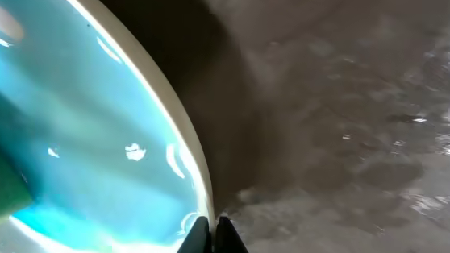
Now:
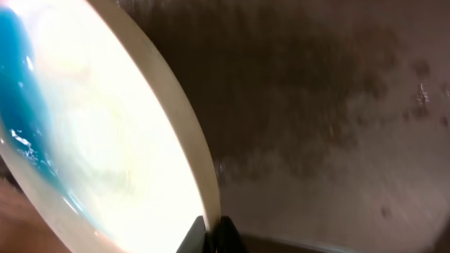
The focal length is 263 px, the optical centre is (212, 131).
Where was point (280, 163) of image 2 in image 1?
[312, 206]
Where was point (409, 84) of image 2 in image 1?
out of view
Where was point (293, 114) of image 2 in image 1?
[308, 101]
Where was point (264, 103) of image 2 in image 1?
[238, 96]
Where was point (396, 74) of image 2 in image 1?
out of view
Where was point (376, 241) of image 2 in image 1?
out of view
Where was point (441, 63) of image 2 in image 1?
out of view
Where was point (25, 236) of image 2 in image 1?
out of view
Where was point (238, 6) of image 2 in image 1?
out of view
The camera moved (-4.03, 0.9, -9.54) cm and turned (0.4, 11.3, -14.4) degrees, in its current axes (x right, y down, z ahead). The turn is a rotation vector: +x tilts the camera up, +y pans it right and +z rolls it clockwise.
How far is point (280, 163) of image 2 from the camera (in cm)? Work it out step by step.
Match in image 1: (312, 206)
Lens distortion: small
With the camera's turn undone = (312, 206) rotated by (-0.4, -11.3, 14.4) degrees = (236, 220)
Shift in y = 220 − 163 = 57 px
Pixels from centre = 220 − 131 = 89 px
Depth = (focal length × move down − pixels from centre × move ahead) / shift = (263 × 0.9 − 89 × (-9.54)) / 57 = (236.7 − (-849.06)) / 57 = 1085.76 / 57 = 19.0 cm
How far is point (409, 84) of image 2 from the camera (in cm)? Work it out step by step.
Match in image 1: out of view, so can't triangulate
Depth ≈ 14.9 cm
